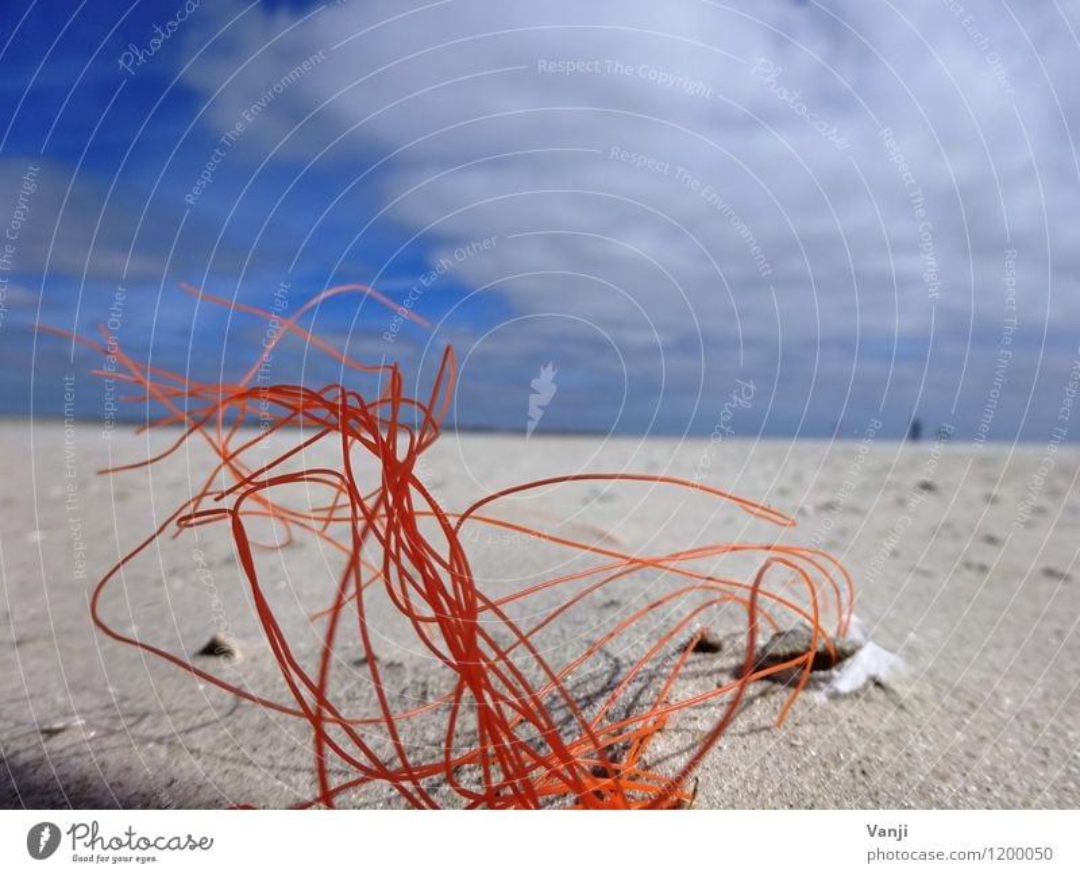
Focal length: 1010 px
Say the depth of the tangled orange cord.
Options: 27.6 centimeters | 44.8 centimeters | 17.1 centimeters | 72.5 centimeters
27.6 centimeters

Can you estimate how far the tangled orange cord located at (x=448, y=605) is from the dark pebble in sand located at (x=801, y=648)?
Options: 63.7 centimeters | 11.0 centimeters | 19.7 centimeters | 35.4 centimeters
11.0 centimeters

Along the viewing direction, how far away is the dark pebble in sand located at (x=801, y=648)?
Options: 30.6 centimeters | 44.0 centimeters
30.6 centimeters

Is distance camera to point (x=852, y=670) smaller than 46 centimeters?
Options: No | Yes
Yes

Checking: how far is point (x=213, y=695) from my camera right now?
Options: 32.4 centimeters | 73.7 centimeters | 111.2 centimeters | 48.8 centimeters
32.4 centimeters

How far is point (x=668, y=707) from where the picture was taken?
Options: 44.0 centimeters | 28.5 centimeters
28.5 centimeters

